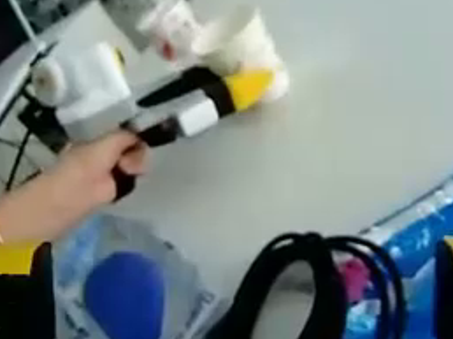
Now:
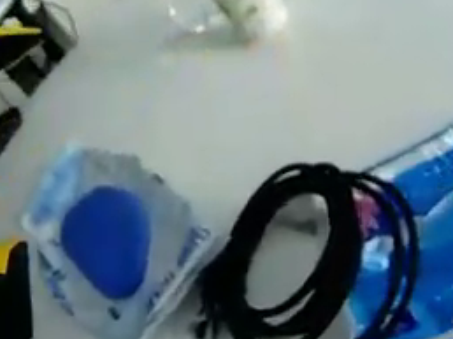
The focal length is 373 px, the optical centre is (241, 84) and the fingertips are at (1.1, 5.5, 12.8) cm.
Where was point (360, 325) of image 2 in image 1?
out of view
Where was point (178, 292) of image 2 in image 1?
out of view
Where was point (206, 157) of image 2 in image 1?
[214, 223]
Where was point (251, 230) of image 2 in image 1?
[254, 294]
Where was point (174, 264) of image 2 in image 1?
[183, 324]
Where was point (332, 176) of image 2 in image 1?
[316, 245]
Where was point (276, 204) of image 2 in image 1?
[276, 270]
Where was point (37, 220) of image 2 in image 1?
[63, 282]
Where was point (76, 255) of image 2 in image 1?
[98, 315]
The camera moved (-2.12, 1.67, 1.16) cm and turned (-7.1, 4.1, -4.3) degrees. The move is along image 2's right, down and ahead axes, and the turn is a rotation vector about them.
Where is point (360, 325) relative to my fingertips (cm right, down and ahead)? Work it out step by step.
Same point in image 1: out of view, so can't triangulate
Depth by eye ≈ 13.4 cm
Right of the camera ≈ 5.3 cm
Down from the camera ≈ 10.7 cm
From the fingertips = (right, down, depth) - fingertips = (5.3, 10.7, 13.4) - (1.1, 5.5, 12.8) = (4.2, 5.2, 0.6) cm
Between the fingers? no
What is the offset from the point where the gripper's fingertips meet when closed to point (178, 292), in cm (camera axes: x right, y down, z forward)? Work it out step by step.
Same point in image 1: out of view, so can't triangulate
Depth by eye ≈ 17.2 cm
Right of the camera ≈ -3.3 cm
Down from the camera ≈ 11.0 cm
From the fingertips = (right, down, depth) - fingertips = (-3.3, 11.0, 17.2) - (1.1, 5.5, 12.8) = (-4.4, 5.5, 4.4) cm
Between the fingers? no
